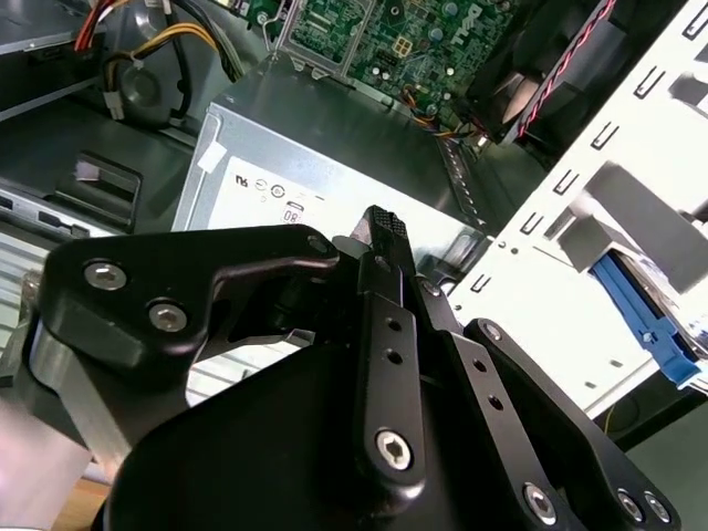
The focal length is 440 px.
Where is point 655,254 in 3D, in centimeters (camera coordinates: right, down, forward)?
(19.4, -0.5, 27.7)

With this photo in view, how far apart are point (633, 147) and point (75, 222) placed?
1.259 ft

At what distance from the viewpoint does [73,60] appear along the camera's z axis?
276mm

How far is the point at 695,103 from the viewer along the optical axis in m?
0.299

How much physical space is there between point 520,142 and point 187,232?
0.154m

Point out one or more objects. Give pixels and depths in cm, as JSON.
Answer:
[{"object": "white sticker", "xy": [267, 186], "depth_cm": 20.4}, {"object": "grey power supply", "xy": [365, 133], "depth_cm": 24.8}, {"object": "fan", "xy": [529, 66], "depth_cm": 20.2}, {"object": "green motherboard", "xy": [431, 33], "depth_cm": 28.2}]

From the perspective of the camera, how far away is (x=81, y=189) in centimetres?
21.1

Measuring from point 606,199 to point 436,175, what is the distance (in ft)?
0.594

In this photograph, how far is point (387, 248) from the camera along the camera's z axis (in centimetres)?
13.9

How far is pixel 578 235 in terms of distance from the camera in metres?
0.378

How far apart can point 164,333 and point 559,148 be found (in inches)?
6.77

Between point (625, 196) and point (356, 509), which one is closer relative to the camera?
point (356, 509)

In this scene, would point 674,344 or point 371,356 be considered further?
point 674,344

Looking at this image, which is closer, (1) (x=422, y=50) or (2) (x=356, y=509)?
(2) (x=356, y=509)

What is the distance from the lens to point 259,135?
0.191 metres

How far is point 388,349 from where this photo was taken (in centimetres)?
8.6

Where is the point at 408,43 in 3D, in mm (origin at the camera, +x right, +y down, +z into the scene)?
(37, -145, 286)

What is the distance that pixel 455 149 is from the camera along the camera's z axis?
12.40 inches
